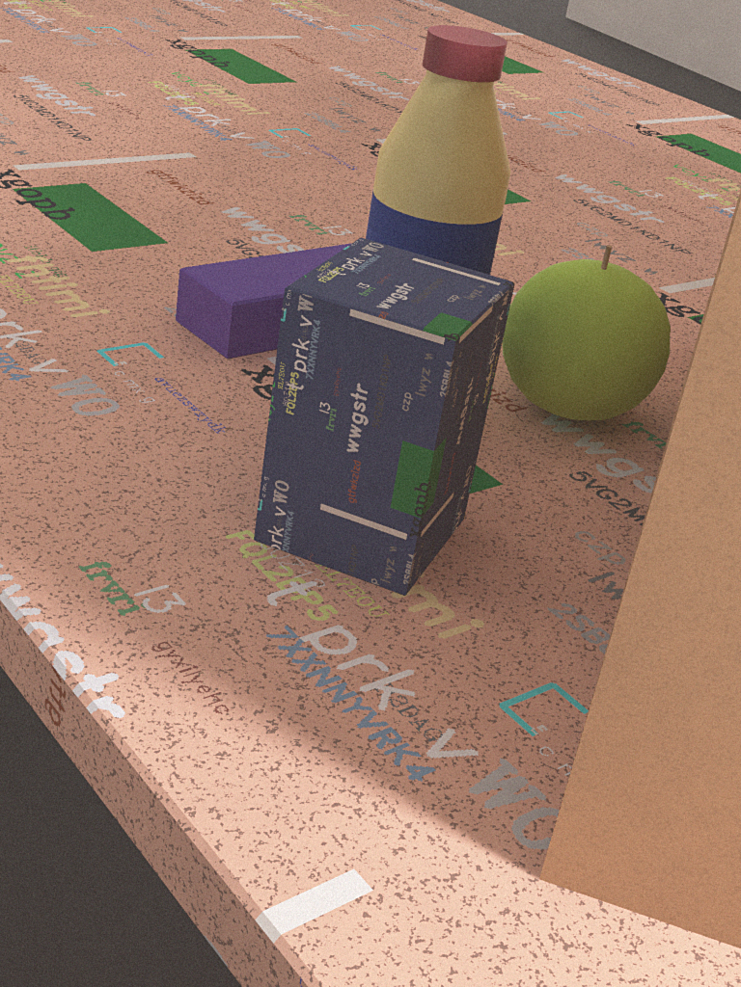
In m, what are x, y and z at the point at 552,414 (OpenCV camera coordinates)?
(0.081, -0.035, 0.600)

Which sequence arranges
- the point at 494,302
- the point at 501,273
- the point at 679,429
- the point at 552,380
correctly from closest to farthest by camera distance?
the point at 679,429 → the point at 494,302 → the point at 552,380 → the point at 501,273

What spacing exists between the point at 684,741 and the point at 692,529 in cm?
5.8

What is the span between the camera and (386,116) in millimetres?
985

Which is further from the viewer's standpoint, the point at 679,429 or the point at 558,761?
the point at 558,761

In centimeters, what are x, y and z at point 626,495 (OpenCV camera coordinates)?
(10.3, 0.1, 54.6)

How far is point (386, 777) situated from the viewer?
383 millimetres

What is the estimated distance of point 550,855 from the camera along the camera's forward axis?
35.3 cm

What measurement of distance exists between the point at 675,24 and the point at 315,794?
525.6 centimetres

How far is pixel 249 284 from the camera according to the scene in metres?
0.604

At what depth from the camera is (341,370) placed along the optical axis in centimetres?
43.3

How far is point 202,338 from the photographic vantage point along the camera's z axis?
609mm

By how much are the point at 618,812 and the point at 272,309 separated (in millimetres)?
325

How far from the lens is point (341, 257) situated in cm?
45.6

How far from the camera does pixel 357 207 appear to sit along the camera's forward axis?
0.801 m

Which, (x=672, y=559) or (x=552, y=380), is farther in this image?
(x=552, y=380)

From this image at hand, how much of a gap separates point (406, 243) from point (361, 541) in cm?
12.9
